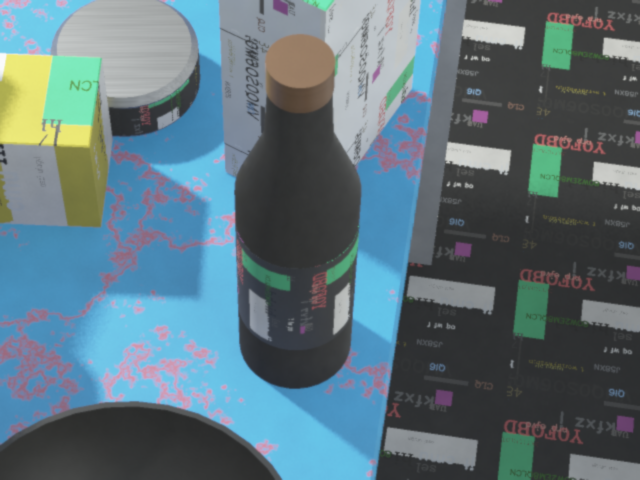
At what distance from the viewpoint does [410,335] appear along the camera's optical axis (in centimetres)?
202.0

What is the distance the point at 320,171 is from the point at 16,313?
0.237 m

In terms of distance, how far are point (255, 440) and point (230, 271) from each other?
0.345 feet

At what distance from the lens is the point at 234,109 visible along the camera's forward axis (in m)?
0.948

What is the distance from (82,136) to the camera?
0.919 metres

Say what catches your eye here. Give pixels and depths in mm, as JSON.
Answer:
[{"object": "bottle", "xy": [297, 225], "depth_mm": 804}]

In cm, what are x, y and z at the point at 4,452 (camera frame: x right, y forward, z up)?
(-15.3, 85.1, -10.3)

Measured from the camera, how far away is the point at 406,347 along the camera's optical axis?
79.17 inches

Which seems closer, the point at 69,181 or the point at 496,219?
the point at 69,181

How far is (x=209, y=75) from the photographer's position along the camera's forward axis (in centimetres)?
104.1

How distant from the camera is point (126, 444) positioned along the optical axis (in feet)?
2.866

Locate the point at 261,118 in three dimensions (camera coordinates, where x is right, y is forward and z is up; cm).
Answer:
(-3.1, 94.0, 6.5)

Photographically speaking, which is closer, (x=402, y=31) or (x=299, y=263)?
(x=299, y=263)

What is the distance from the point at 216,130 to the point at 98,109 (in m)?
0.094

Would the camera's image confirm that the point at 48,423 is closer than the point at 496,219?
Yes

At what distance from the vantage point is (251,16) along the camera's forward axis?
2.876 ft

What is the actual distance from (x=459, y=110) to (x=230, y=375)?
1.321 meters

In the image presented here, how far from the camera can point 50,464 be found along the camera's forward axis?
34.12 inches
